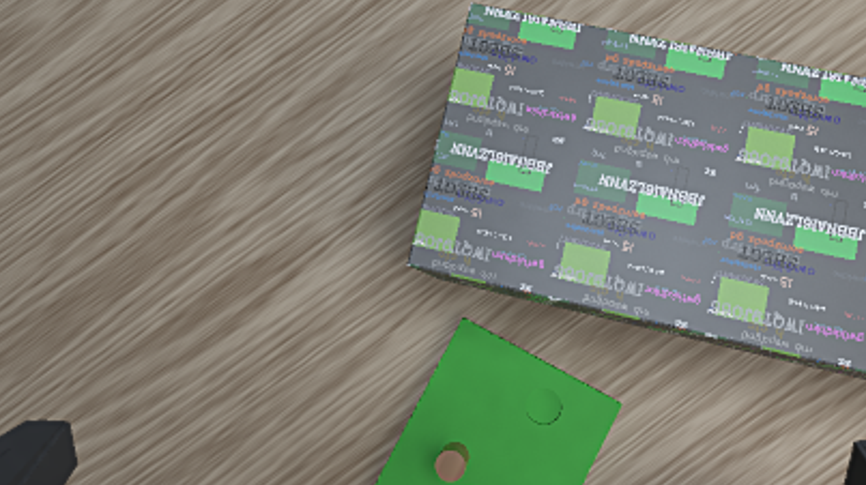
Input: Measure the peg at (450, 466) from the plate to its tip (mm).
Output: 27
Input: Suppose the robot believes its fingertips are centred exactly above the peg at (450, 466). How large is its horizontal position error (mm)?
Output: 57
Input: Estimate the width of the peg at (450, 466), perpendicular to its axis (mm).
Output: 14
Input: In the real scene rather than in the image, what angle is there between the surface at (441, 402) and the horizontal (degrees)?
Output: 0
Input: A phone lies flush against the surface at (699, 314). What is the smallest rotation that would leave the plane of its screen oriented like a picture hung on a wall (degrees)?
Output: 90
